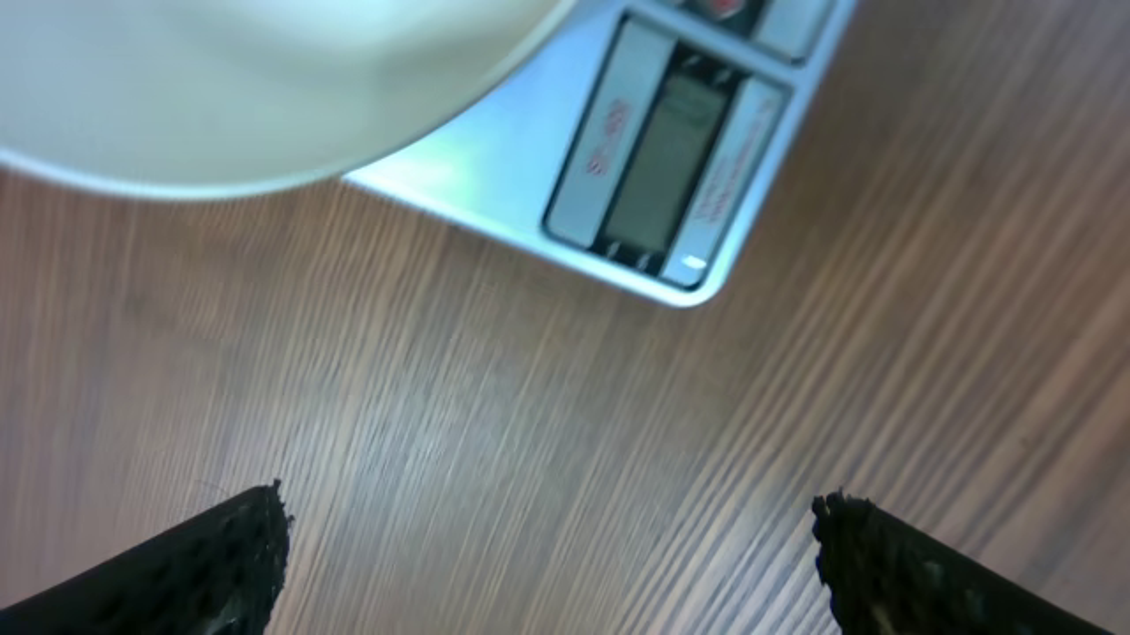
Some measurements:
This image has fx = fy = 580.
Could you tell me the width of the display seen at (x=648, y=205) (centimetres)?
roughly 1.9 cm

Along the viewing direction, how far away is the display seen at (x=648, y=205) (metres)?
The depth is 0.175 m.

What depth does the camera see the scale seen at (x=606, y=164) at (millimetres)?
The scale seen at (x=606, y=164) sits about 170 mm away.

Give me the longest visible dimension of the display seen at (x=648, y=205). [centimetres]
Roughly 5.1 cm.

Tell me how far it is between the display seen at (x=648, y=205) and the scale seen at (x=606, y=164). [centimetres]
Just about 1.8 cm.

